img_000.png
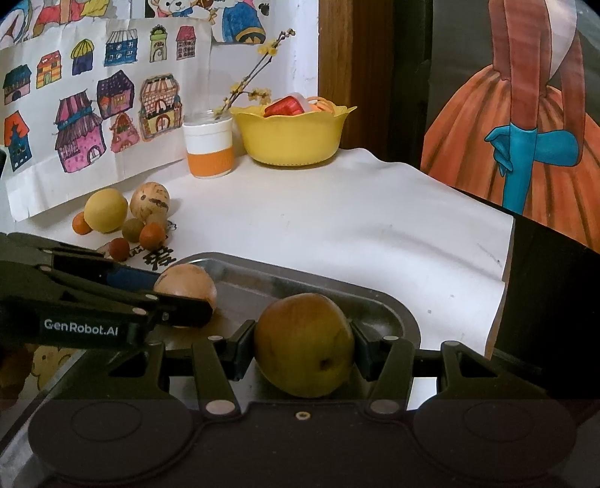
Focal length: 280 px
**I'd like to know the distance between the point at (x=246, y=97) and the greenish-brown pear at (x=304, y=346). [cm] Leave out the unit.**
52.1

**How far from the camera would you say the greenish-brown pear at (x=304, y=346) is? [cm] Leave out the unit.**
10.7

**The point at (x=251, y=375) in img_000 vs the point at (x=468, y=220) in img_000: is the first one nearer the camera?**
Yes.

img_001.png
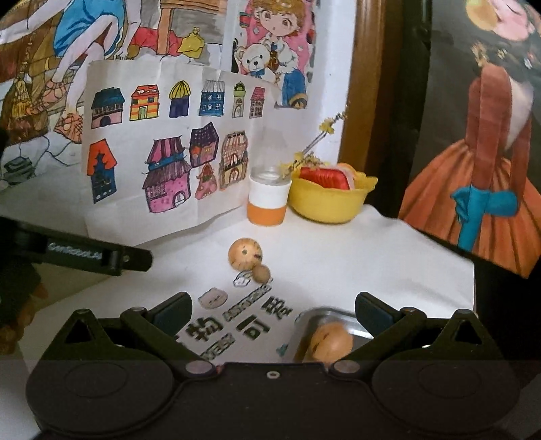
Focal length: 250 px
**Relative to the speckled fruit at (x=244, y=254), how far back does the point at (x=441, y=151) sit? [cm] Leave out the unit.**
27.7

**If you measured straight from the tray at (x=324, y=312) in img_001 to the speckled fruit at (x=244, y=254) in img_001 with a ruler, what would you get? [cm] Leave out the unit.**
14.1

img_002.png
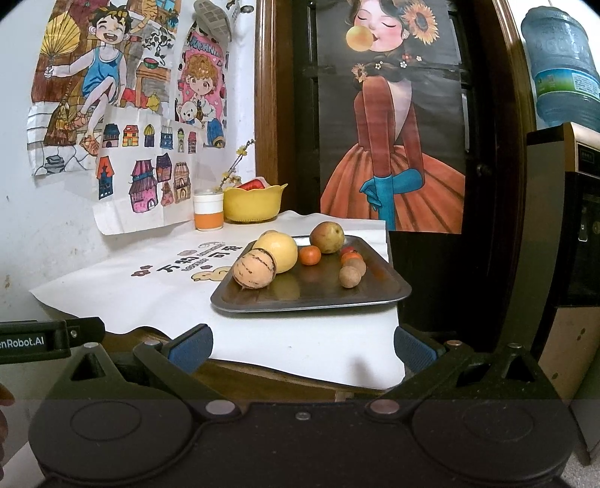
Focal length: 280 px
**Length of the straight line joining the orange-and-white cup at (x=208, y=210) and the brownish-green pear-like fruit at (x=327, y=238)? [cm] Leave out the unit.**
39.0

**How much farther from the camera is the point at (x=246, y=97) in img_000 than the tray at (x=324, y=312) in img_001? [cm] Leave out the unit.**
16.8

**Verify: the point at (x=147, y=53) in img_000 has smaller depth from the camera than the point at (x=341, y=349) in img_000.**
No.

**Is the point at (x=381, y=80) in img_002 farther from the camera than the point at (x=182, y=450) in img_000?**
Yes.

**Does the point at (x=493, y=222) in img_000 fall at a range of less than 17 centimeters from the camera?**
No.

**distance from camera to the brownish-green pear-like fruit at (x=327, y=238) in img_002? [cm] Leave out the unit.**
44.5

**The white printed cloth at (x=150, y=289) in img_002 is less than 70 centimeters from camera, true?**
Yes.

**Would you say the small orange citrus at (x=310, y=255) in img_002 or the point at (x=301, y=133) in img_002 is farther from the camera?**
point at (x=301, y=133) in img_002

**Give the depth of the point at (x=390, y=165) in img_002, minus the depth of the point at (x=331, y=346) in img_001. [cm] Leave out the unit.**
78.8

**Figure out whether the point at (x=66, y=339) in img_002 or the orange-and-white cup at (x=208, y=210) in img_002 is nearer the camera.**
point at (x=66, y=339) in img_002

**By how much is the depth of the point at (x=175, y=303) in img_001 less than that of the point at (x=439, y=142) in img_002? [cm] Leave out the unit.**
84.9

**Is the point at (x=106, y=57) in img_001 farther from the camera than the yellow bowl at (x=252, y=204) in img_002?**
No.

